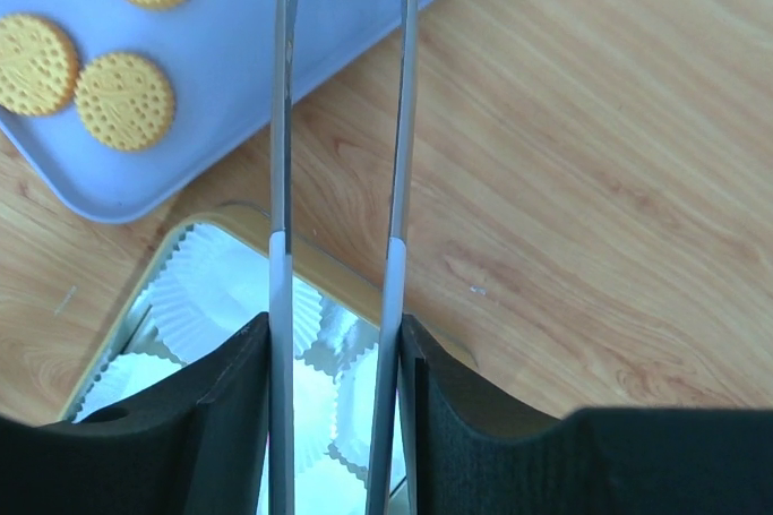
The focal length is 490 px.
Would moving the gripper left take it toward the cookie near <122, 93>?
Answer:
yes
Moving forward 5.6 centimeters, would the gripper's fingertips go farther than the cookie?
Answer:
no
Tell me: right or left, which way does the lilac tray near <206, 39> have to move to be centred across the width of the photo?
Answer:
right
